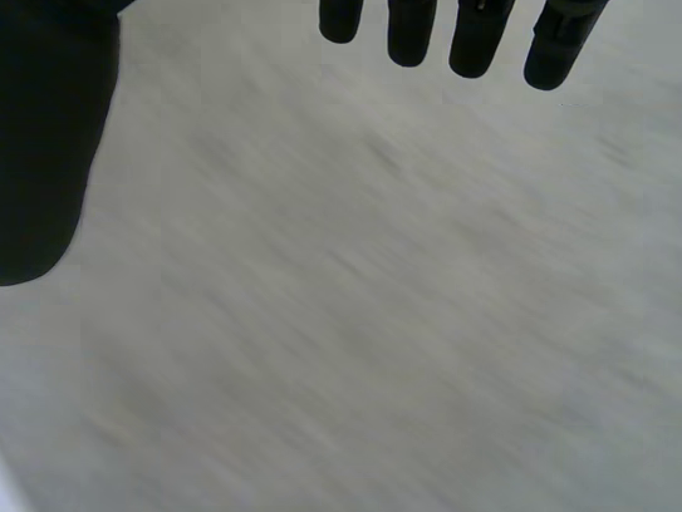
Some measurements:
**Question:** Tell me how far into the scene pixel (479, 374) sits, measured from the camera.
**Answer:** Roughly 613 millimetres

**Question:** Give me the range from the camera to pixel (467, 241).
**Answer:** Roughly 630 millimetres

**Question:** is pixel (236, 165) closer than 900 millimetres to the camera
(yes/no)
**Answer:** Yes

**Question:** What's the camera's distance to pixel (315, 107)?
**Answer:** Roughly 624 millimetres

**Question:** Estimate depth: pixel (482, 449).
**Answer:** Roughly 603 millimetres

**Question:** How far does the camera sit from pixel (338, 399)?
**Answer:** Roughly 587 millimetres

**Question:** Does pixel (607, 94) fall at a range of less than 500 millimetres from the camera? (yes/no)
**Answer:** No

